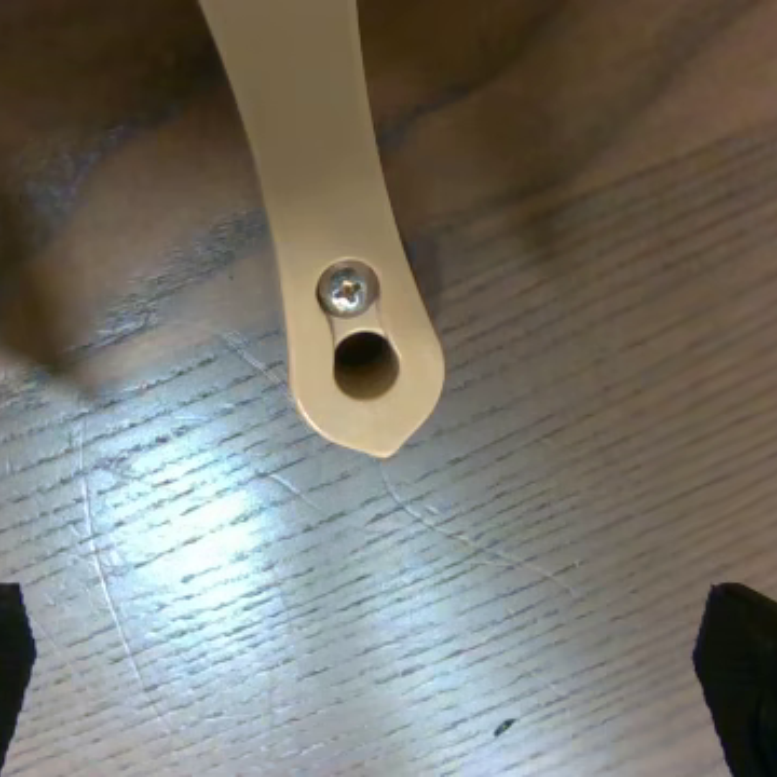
I'm teleoperating. How do I nudge the gripper in its own frame to get to the beige tool handle? Use millimeters. Format: JSON Use signs: + is right and up and forward.
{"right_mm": 1, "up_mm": 26, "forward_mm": 33}
